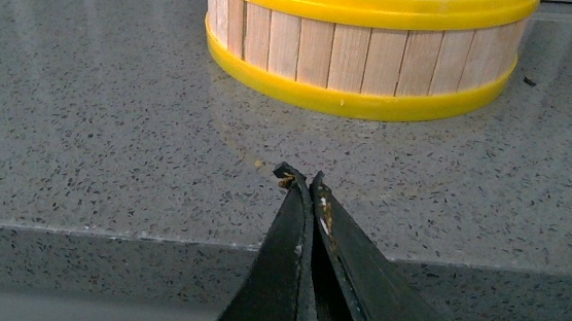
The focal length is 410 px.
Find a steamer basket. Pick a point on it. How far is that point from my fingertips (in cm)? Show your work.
Where the fingertips would meet: at (299, 196), depth ≈ 10.2 cm
Steamer basket: at (333, 51), depth ≈ 20.9 cm
Ahead = object depth - fingertip depth = 20.9 - 10.2 = 10.7 cm
Right of the fingertips ≈ 2.7 cm
Down from the fingertips ≈ -5.1 cm
Distance = √(ahead² + right² + down²) = √(10.7² + 2.7² + (-5.1)²) = 12.2 cm
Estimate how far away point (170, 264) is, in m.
0.160
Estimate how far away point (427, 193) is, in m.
0.179
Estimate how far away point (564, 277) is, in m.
0.149
